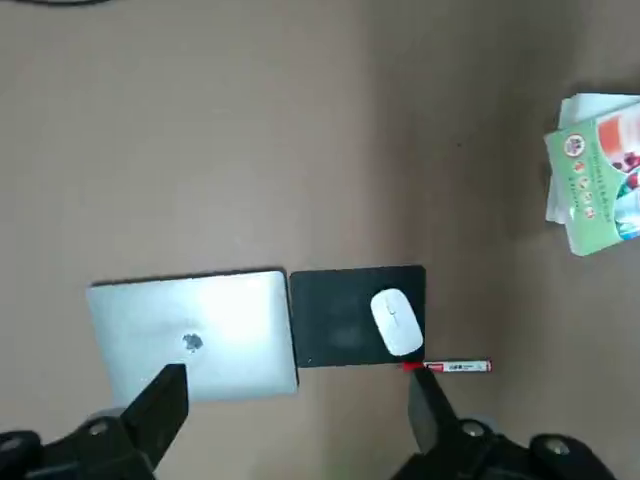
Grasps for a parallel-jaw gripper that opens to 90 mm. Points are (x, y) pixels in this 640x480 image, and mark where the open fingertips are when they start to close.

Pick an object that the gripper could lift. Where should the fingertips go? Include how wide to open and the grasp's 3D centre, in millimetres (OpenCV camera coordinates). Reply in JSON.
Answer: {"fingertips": [[372, 329], [418, 310]], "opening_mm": 78, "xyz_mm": [115, 116, 605]}

